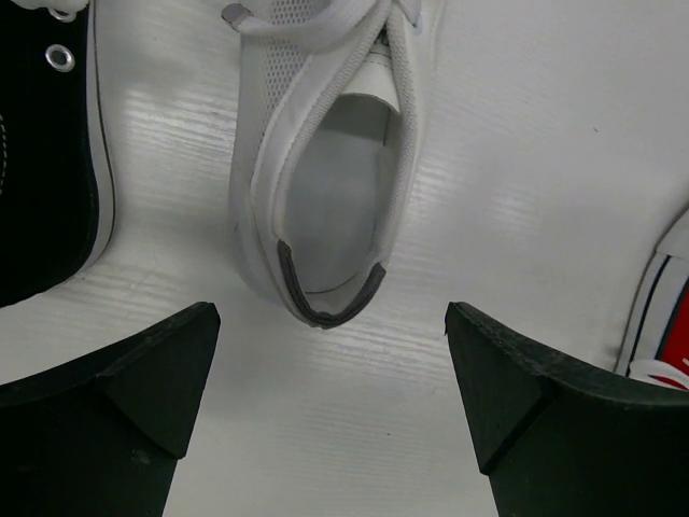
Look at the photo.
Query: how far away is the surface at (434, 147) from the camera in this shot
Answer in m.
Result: 0.221 m
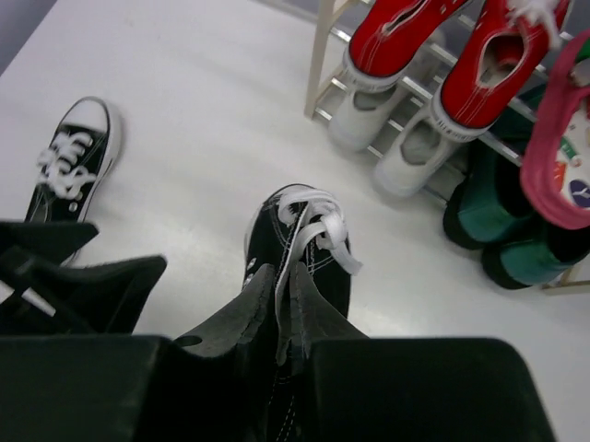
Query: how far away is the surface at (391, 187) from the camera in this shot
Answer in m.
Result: 0.495 m
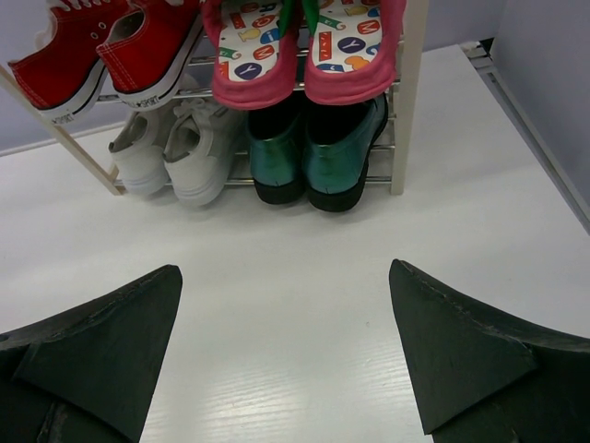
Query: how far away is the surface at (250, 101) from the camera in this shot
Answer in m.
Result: 0.340 m
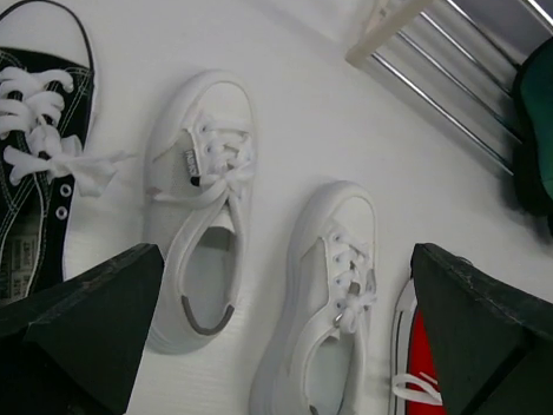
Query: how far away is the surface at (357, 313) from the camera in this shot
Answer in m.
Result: 0.375 m
